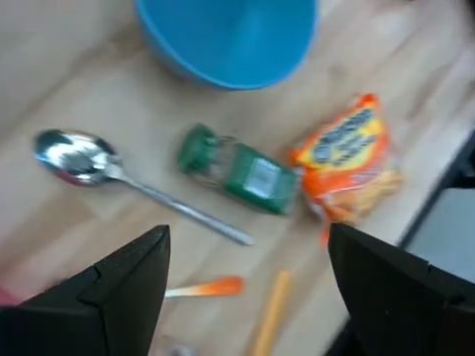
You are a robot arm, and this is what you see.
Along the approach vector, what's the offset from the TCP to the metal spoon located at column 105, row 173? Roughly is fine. Something like 0.14 meters.
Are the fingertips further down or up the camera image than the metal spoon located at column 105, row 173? In the camera image, the fingertips appear further down.
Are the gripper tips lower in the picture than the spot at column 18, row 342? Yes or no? No.
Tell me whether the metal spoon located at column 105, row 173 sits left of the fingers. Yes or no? Yes
